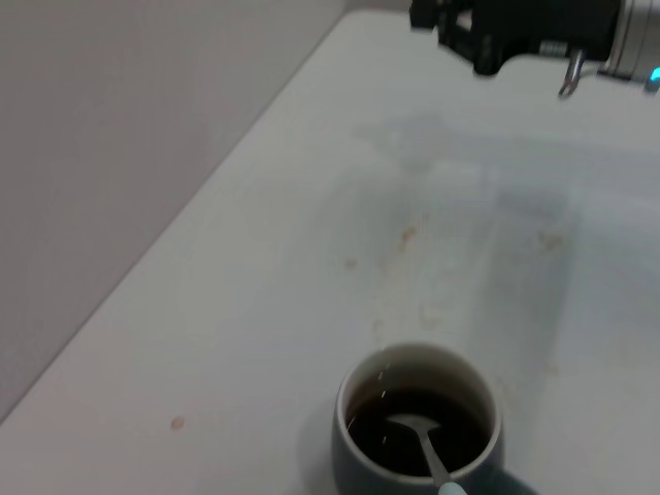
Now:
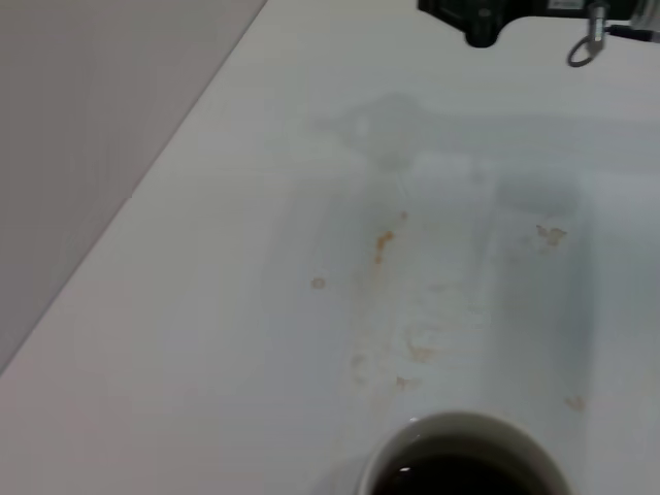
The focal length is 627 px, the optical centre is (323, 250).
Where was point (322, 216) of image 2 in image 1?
[357, 212]
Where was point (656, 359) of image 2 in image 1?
[621, 342]
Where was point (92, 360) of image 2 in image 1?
[165, 308]
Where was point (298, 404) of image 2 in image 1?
[325, 354]
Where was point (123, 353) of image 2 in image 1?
[189, 305]
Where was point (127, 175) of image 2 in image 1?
[201, 169]
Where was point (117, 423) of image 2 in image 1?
[182, 356]
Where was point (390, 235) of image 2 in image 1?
[413, 231]
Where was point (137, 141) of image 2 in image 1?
[212, 142]
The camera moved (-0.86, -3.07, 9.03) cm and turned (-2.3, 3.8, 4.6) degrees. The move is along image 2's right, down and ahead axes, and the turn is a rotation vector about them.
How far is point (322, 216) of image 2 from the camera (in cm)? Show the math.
Match in image 1: (357, 212)
Lens distortion: small
With the camera's turn undone = (357, 212) rotated by (2.3, -3.8, -4.6) degrees = (311, 186)
Disparity in y = 186 - 216 = -30 px
Pixels from centre = 186 - 250 = -64 px
Depth = (focal length * move down - pixels from centre * move ahead) / disparity = (627 * (-3.07) - (-64) * 9.03) / (-30) = (-1924.89 - (-577.92)) / (-30) = -1346.97 / (-30) = 44.9 cm
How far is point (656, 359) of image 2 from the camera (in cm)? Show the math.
Match in image 1: (621, 342)
Lens distortion: small
With the camera's turn undone = (621, 342) rotated by (2.3, -3.8, -4.6) degrees = (576, 292)
Disparity in x = 576 - 656 = -80 px
Pixels from centre = 576 - 323 = 253 px
Depth = (focal length * move right - pixels from centre * move ahead) / disparity = (627 * (-0.86) - 253 * 9.03) / (-80) = (-539.22 - 2284.59) / (-80) = -2823.81 / (-80) = 35.3 cm
